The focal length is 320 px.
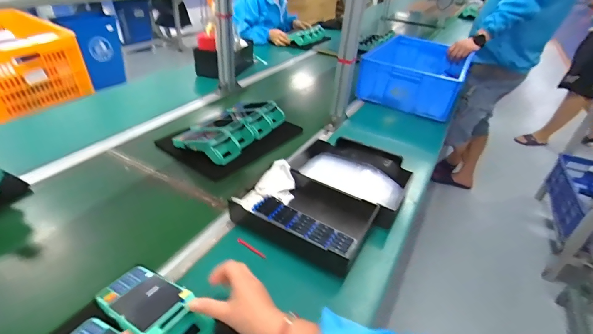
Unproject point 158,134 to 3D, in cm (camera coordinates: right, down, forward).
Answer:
(-69.1, -16.1, 159.9)

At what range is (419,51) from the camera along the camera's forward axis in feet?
4.672

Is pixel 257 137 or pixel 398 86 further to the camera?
pixel 398 86

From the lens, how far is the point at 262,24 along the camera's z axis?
1.776m

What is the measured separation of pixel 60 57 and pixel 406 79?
149.2 centimetres

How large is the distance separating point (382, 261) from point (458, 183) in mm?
1542

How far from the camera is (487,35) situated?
1.267m

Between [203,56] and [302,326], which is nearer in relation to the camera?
[302,326]

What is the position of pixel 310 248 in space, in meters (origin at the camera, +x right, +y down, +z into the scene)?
(0.025, 0.141, 0.551)

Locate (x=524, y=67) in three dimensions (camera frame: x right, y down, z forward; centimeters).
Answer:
(103.3, -45.0, 145.1)

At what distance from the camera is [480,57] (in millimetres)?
1439

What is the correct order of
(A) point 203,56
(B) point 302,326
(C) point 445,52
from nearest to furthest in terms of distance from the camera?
(B) point 302,326 < (A) point 203,56 < (C) point 445,52

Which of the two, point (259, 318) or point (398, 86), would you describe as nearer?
point (259, 318)

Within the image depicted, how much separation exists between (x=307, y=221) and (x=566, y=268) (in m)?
1.268

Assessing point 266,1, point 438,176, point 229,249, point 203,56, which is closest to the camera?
point 229,249

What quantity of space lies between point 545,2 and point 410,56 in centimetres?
49.3

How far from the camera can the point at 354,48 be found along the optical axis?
2.878 ft

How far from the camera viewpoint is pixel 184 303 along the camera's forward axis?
418mm

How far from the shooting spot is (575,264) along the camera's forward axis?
1.251 meters

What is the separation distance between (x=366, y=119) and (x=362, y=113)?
1.02 inches

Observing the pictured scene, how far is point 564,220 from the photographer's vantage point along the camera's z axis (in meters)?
1.426

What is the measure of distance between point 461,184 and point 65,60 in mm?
2201

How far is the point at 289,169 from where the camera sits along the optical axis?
69.9 cm
